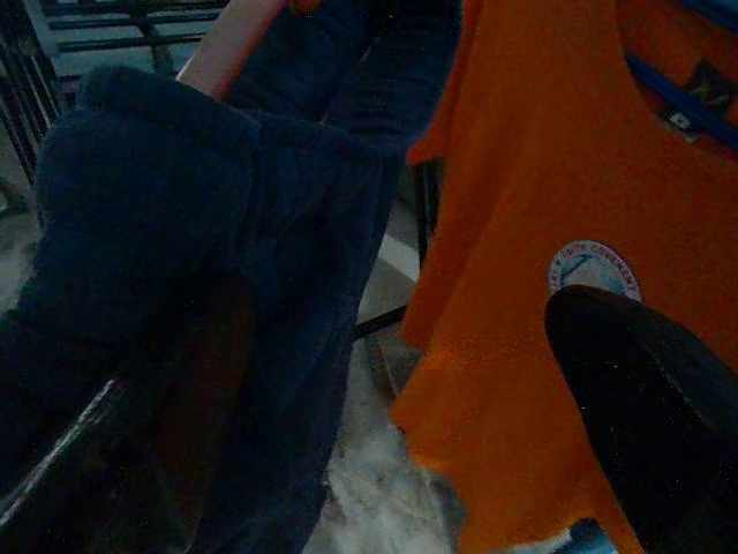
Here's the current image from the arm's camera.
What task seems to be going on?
A gripper seems to be handling hanging clothes.
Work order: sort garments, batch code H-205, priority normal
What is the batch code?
The batch code is H-205.
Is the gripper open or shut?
The gripper is open, with its two fingers spread wide apart.
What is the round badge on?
The round badge is on the orange garment.
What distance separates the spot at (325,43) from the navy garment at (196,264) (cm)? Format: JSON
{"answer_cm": 12.4}
